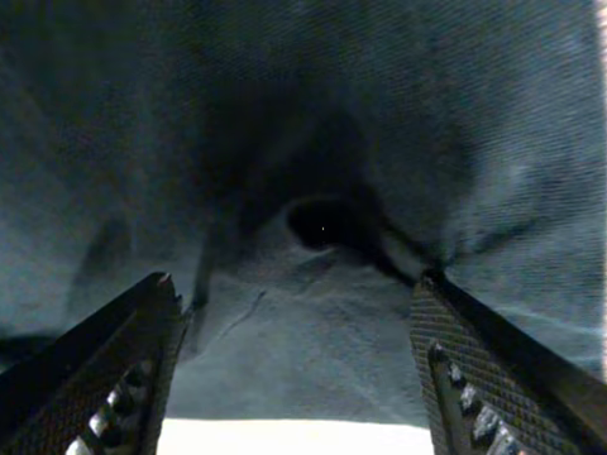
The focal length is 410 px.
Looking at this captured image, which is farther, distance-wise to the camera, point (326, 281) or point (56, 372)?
point (326, 281)

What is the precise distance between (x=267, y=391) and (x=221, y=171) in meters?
0.091

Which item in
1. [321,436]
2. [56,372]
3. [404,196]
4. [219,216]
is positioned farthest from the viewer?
[321,436]

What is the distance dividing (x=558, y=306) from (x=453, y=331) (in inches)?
1.05

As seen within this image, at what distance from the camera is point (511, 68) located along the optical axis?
0.210 feet

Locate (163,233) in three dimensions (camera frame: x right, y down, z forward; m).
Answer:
(-0.041, 0.002, 0.119)

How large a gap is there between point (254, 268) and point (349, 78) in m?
0.056

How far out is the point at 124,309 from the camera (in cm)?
7.8

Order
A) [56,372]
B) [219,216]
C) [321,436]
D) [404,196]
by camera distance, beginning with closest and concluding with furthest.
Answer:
[56,372] < [404,196] < [219,216] < [321,436]

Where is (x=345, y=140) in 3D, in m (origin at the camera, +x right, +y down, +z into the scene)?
(0.008, -0.017, 0.081)

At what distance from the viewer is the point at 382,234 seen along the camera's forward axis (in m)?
0.091

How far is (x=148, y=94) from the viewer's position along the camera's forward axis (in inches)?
3.50

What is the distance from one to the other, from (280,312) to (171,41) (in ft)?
0.248

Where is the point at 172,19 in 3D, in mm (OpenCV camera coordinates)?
(-25, -39, 76)

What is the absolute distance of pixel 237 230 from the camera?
0.346ft

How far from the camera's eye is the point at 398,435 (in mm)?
140

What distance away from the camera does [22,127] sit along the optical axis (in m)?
0.114

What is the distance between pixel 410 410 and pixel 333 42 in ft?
0.359

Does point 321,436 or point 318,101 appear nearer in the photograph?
point 318,101

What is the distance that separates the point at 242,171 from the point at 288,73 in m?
0.027

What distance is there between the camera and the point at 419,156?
7.7 centimetres

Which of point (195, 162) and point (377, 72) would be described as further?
point (195, 162)

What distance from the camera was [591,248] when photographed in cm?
7.7
